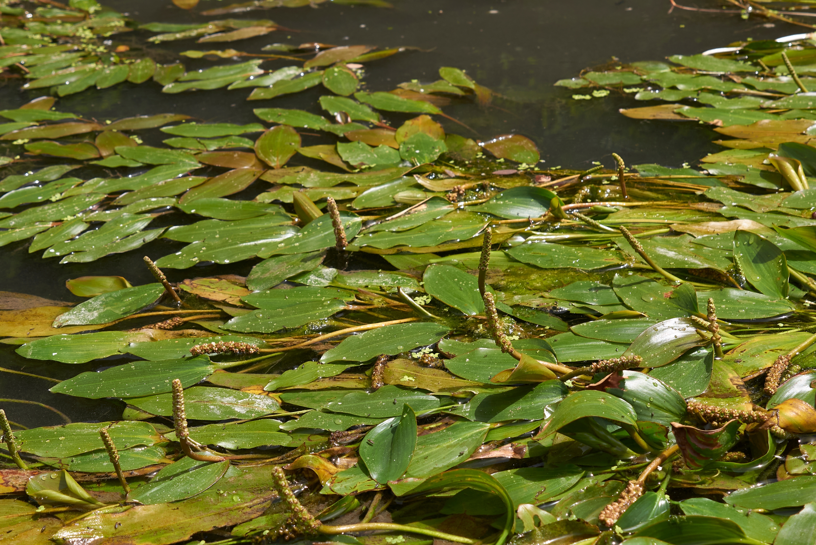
Measured along its longest side, the floating pondweed leaf seen at (x=137, y=378) is about 99 millimeters.
In camera coordinates, the floating pondweed leaf seen at (x=137, y=378) has a depth of 422 millimeters.
The distance separating the floating pondweed leaf seen at (x=137, y=378) and the brown withered leaf seen at (x=215, y=290) is roughly 90 millimeters.
